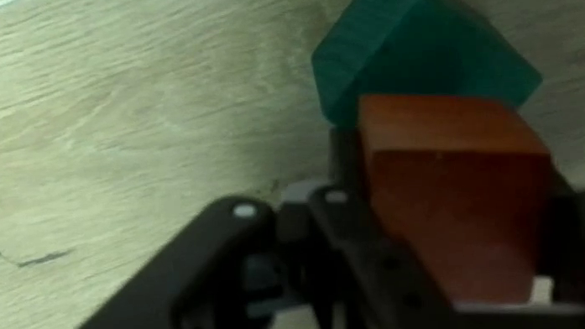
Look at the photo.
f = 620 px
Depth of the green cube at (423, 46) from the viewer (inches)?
7.1 in
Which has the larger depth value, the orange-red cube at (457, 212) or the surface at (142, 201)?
The surface at (142, 201)
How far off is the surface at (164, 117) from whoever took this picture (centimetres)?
24.6 cm
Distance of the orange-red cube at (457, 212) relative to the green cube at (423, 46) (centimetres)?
6.1 cm
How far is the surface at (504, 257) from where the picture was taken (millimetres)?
143 mm
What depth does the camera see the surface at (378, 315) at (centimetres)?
8.7 cm
